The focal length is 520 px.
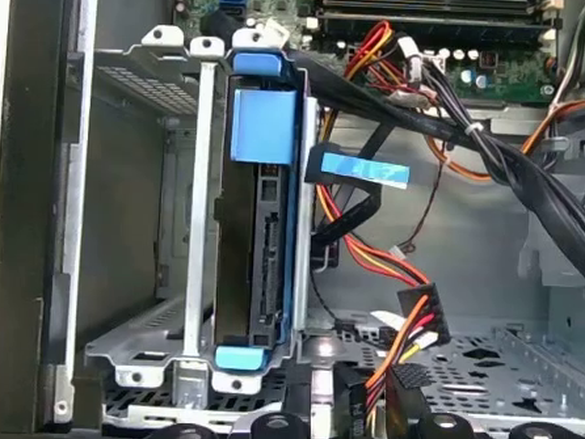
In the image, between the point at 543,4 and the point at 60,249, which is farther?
the point at 543,4

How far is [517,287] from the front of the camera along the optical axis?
33.4 centimetres

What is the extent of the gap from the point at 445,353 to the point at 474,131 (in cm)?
12.3

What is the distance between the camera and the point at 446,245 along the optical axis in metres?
0.34

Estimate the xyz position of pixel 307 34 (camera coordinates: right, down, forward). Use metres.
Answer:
(0.009, -0.116, 0.319)

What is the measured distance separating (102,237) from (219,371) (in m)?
0.10

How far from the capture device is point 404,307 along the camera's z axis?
209 millimetres

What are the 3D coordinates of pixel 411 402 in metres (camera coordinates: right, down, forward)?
(0.030, 0.047, 0.134)

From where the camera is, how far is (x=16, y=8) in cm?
17.3

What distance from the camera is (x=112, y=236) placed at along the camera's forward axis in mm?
262

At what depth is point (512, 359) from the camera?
10.89 inches

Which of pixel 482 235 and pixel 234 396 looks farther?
pixel 482 235

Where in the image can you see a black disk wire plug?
[357,406]

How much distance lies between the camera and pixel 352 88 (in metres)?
0.25

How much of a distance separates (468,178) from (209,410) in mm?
226

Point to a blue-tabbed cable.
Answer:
[362, 168]

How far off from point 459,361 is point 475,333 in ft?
0.20

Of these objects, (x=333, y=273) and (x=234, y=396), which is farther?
(x=333, y=273)

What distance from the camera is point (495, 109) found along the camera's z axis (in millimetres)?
324
